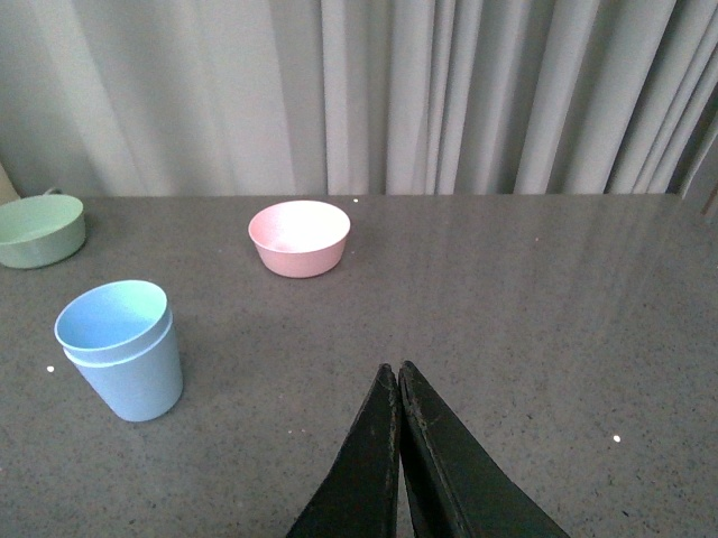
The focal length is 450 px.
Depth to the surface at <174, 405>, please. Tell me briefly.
I'd say 375 mm.
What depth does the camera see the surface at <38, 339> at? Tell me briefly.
It's roughly 439 mm from the lens.
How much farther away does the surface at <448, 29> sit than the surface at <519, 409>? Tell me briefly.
Estimated 174 mm.
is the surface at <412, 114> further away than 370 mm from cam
Yep
